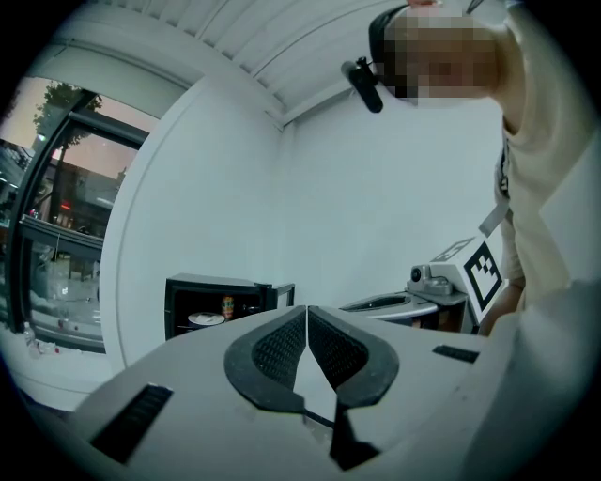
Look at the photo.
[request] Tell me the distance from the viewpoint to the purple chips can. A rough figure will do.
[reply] not in frame
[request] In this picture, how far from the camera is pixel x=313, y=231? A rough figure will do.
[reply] 98 centimetres
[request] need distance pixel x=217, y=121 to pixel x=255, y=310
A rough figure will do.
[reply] 133 centimetres
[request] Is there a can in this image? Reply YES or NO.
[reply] YES
